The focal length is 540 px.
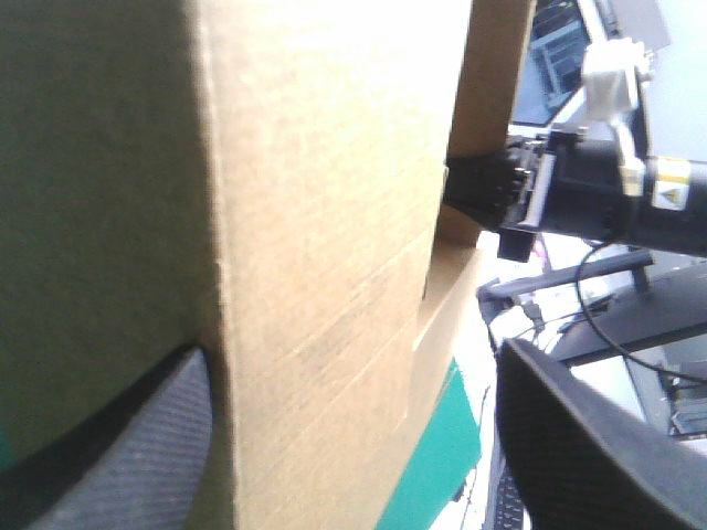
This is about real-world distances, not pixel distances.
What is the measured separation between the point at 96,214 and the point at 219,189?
3.2cm

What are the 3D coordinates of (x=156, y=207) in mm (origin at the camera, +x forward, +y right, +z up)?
(107, -37, 6)

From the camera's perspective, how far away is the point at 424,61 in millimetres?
162

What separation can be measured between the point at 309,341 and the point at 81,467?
78 mm

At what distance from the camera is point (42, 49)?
0.10 metres

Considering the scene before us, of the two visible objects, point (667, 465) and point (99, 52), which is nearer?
point (667, 465)

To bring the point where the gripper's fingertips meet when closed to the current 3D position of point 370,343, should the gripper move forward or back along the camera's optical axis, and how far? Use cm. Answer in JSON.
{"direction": "forward", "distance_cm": 6.8}

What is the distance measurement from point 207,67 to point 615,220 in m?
0.32

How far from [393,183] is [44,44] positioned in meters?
0.10

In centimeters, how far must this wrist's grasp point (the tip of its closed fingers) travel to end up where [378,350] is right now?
7.9

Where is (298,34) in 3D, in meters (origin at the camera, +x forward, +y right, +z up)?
(0.108, -0.010, 0.040)

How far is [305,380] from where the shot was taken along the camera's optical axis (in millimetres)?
151

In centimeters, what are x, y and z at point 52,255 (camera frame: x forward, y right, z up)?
(12.8, -6.9, -0.4)

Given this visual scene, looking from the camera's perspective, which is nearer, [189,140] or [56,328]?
[189,140]

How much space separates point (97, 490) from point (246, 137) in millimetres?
63

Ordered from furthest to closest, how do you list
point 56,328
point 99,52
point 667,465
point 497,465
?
point 497,465, point 56,328, point 99,52, point 667,465

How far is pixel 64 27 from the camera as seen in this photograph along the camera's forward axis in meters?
0.10

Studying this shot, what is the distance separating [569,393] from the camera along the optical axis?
9.2 centimetres

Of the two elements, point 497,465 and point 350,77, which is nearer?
point 350,77

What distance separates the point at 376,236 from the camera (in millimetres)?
167

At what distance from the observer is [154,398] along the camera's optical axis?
0.09 m

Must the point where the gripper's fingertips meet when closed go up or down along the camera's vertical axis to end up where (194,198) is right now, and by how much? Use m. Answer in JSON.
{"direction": "up", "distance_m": 0.039}

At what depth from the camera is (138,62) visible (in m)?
0.10

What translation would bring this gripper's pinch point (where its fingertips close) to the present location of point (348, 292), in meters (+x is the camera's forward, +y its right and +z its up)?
(0.040, -0.002, 0.016)

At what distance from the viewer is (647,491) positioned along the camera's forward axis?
0.212ft

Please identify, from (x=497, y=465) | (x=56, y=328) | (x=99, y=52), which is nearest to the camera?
(x=99, y=52)

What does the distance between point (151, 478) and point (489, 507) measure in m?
0.84
